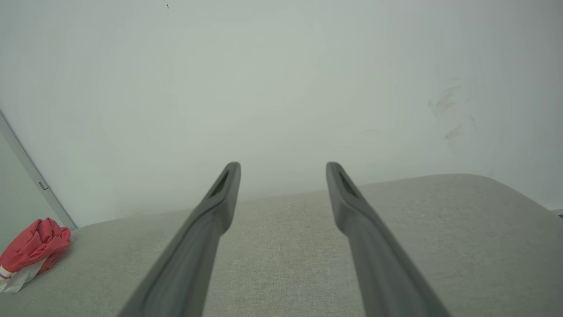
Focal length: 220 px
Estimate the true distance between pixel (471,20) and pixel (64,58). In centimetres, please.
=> Roughly 110.6 cm
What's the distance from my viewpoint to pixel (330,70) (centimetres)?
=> Roughly 54.9 cm
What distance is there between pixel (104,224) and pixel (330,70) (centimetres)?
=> Roughly 74.8 cm
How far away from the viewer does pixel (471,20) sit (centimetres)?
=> Roughly 47.9 cm
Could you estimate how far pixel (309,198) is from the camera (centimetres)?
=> Roughly 47.2 cm
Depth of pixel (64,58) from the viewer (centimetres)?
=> Roughly 61.0 cm
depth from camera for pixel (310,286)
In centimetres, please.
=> Roughly 26.7 cm
